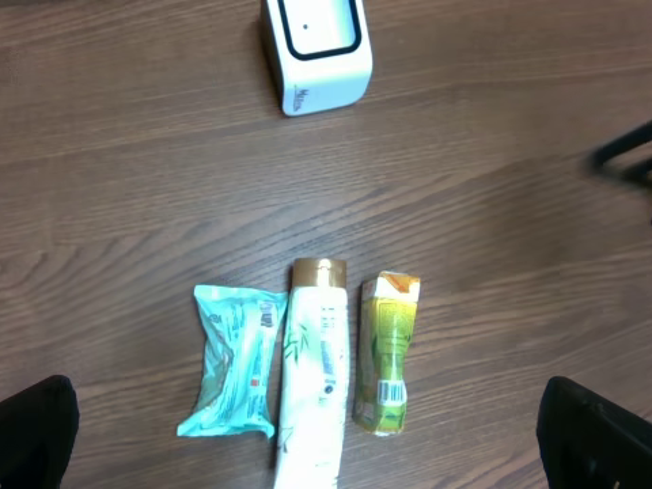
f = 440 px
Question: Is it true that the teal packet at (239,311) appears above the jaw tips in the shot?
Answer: yes

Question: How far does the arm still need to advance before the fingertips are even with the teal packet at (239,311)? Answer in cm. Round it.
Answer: 25

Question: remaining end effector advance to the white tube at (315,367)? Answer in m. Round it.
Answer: 0.22

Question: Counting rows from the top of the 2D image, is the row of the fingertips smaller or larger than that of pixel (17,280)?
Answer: larger

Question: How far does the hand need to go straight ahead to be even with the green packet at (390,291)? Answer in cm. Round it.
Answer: 25

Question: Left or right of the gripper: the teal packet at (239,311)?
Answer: left

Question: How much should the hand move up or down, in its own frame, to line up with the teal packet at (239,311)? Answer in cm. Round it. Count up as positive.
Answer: -15

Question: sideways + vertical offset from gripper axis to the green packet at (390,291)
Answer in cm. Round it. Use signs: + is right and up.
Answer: [+8, -13]

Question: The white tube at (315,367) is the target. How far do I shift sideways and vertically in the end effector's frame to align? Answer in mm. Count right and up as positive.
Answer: [+12, -182]

